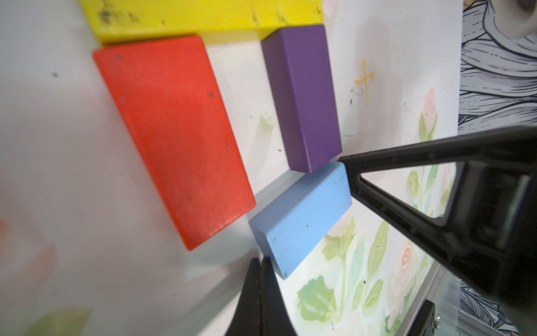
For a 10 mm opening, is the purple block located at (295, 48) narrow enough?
No
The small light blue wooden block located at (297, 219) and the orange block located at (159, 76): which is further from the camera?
small light blue wooden block
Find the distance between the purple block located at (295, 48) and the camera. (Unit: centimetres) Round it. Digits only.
8
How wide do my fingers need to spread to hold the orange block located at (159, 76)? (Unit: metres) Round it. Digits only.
0.03
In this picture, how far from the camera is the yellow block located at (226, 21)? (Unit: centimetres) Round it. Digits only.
6
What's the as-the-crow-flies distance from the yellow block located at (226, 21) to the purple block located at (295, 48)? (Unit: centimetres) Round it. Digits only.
3
